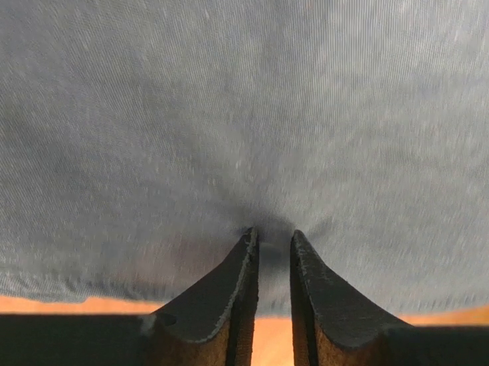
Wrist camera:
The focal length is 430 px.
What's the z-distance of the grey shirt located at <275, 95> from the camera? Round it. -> 0.12 m
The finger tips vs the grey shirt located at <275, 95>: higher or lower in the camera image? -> lower
